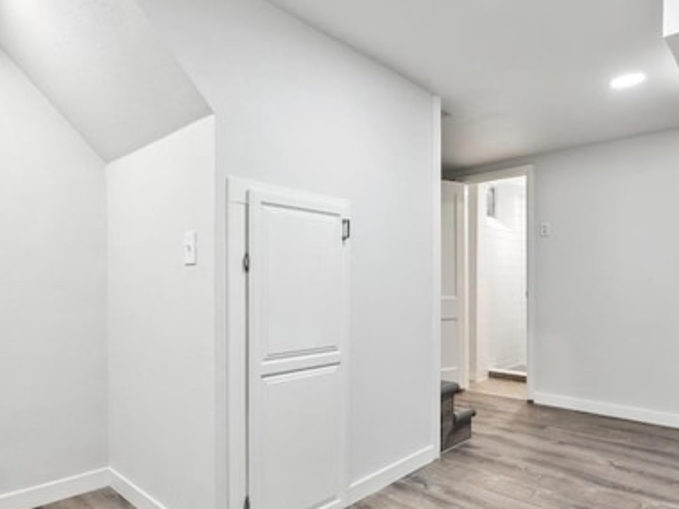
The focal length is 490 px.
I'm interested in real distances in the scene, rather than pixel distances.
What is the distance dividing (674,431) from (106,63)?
4548mm

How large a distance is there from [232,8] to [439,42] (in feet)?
3.54

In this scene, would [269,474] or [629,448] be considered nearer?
[269,474]

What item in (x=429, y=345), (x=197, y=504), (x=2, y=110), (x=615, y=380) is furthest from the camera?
(x=615, y=380)

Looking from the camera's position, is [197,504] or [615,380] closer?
[197,504]

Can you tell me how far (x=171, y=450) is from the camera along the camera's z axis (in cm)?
213

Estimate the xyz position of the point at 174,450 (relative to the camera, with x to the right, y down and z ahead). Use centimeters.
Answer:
(-75, 88, 210)

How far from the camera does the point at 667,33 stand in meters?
1.98

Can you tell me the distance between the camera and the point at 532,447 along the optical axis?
11.3 ft

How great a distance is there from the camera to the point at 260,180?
6.82 ft

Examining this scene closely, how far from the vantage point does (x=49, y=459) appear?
7.86ft

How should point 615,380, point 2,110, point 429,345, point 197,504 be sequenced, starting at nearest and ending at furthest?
point 197,504, point 2,110, point 429,345, point 615,380

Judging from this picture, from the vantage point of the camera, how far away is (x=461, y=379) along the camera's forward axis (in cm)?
508

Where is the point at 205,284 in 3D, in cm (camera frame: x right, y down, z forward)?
(-56, 12, 193)

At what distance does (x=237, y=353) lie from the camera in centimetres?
194

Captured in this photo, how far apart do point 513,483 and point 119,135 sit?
2.85 m

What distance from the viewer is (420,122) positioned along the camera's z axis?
308 cm

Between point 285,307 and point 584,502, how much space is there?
187cm

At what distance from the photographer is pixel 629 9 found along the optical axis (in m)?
2.27

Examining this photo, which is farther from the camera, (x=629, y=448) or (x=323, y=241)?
(x=629, y=448)

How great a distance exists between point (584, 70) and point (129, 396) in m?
3.10

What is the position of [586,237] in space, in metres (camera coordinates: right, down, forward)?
(2.12, -0.14, 4.43)

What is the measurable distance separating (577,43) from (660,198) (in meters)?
2.10
